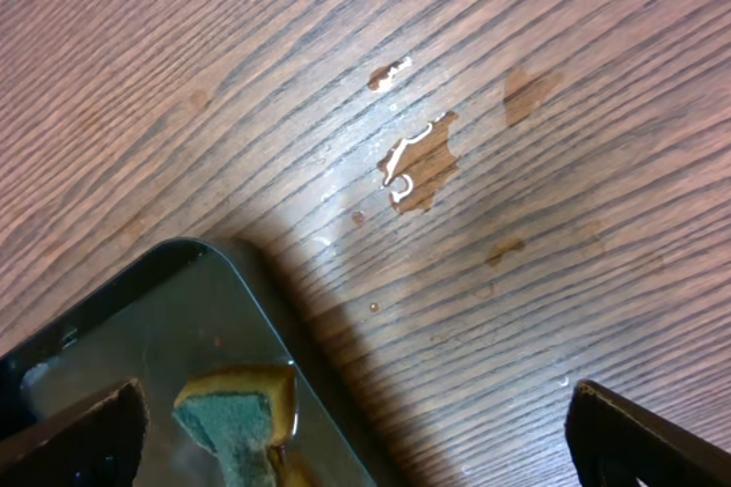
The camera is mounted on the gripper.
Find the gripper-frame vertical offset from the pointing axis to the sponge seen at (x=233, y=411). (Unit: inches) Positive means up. -3.1
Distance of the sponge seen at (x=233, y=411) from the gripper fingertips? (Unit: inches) 4.7
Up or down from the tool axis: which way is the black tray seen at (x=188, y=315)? down
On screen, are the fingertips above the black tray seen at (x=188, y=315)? no
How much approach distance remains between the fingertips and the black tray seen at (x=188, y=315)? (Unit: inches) 4.5
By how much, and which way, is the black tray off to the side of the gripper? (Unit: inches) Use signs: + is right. -3.3
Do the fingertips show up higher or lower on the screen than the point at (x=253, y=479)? higher
